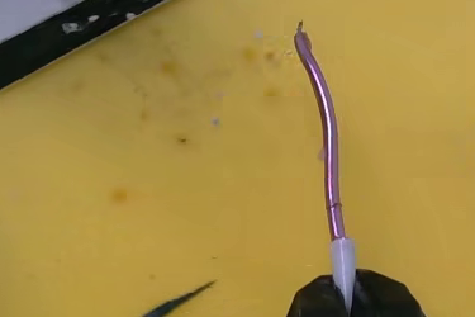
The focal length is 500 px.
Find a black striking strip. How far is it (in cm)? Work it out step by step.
Pixel: (57, 36)
Opposite edges: (82, 2), (99, 34)
Apparent span = sqrt((99 - 82)^2 + (34 - 2)^2) = 36 px
True span ≈ 1.1 cm
Distance = focal length * true span / apparent span = 500 * 1.1 / 36 = 15.3 cm
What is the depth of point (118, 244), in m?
0.128
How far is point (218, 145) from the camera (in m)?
0.143
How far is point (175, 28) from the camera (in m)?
0.163
